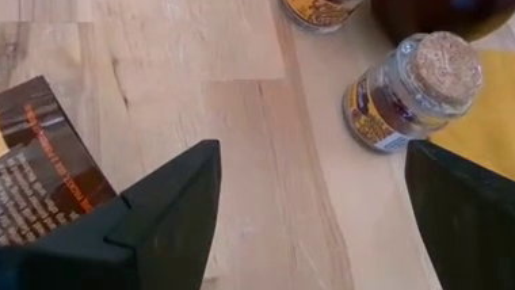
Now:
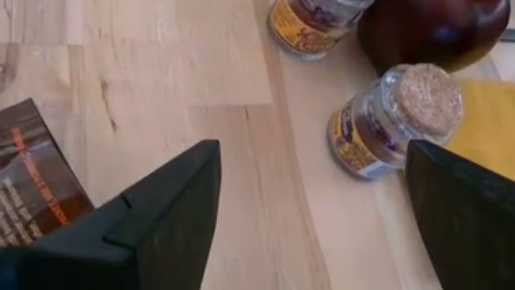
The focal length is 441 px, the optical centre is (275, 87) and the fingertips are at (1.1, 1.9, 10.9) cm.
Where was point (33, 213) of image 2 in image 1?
[47, 188]
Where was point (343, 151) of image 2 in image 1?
[359, 124]
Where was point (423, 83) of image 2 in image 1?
[440, 51]
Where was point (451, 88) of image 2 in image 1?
[470, 57]
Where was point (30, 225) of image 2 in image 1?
[45, 200]
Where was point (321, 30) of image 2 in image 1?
[334, 2]
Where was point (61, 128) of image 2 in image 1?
[74, 104]
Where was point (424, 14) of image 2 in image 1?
out of view
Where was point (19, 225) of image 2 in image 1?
[34, 200]
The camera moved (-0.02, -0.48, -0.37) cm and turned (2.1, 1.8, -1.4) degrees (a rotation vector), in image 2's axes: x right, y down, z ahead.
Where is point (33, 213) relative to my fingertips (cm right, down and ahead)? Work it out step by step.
Same point in image 1: (47, 188)
Lens distortion: small
Without the rotation = (47, 188) rotated by (-2.1, -1.8, 1.4) degrees = (24, 201)
Disparity in y = 201 - 213 = -12 px
Pixels from centre = 201 - 87 = 114 px
Depth = (focal length × move down - pixels from centre × move ahead) / disparity = (441 × (-0.48) - 114 × (-0.37)) / (-12) = (-211.68 - (-42.18)) / (-12) = -169.5 / (-12) = 14.1 cm
Right of the camera = (x - centre x) × depth / focal length = (33 - 275) × 14.1 / 441 = -7.7 cm
Down from the camera = (y - centre y) × depth / focal length = (213 - 87) × 14.1 / 441 = 4.0 cm
Offset = (right, down, depth) - fingertips = (-7.7, 4.0, 14.1) - (1.1, 1.9, 10.9) = (-8.8, 2.1, 3.2) cm
Between the fingers? no
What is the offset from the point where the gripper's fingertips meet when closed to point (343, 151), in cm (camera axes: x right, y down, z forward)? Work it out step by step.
Same point in image 1: (359, 124)
Lens distortion: small
Without the rotation = (359, 124) rotated by (-2.1, -1.8, 1.4) degrees = (344, 142)
Disparity in y = 142 - 151 = -9 px, too small to triangulate
Depth by eye ≈ 21.1 cm
Right of the camera = (x - centre x) × depth / focal length = (343 - 275) × 21.1 / 441 = 3.3 cm
Down from the camera = (y - centre y) × depth / focal length = (151 - 87) × 21.1 / 441 = 3.1 cm
Offset = (right, down, depth) - fingertips = (3.3, 3.1, 21.1) - (1.1, 1.9, 10.9) = (2.2, 1.2, 10.2) cm
Between the fingers? no
